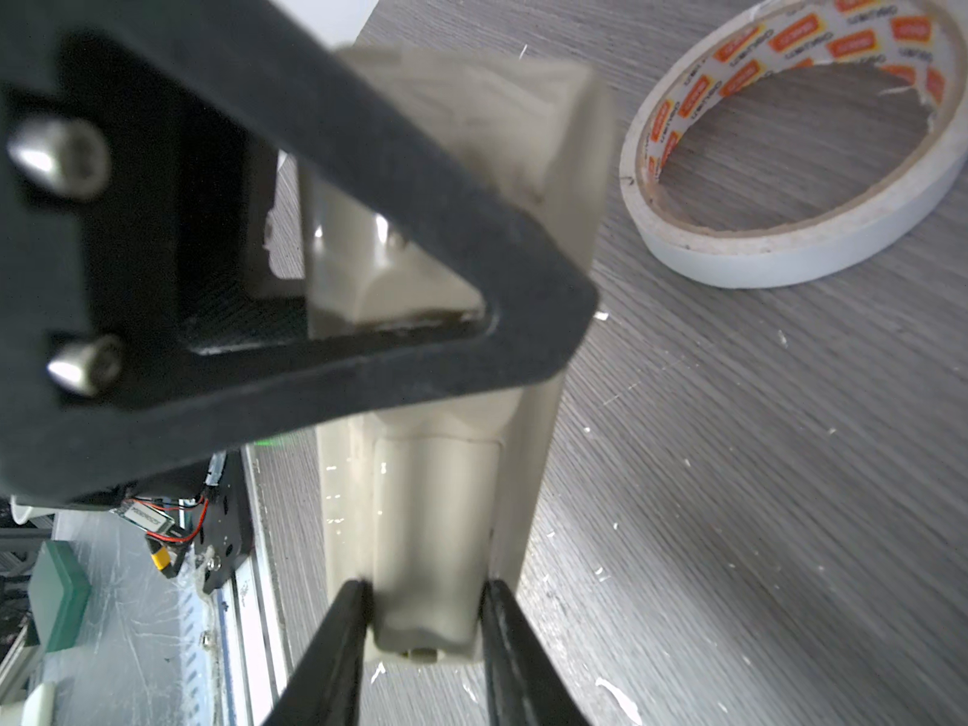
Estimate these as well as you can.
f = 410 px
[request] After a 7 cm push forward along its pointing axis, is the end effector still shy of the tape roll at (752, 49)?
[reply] Yes.
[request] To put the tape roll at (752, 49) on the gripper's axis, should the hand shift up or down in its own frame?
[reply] It's up.
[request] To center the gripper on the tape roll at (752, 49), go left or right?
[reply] I'd say right.
